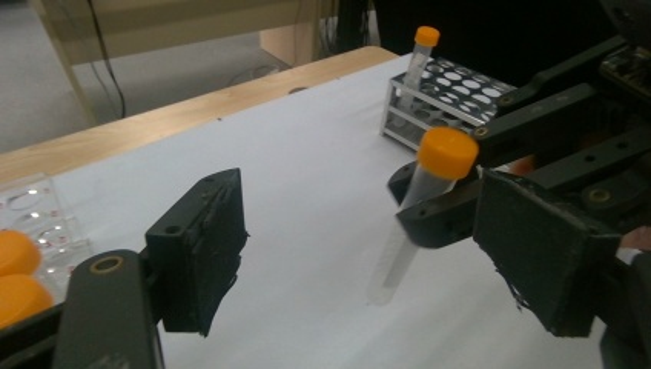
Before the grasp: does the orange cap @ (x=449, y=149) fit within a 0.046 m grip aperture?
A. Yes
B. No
A
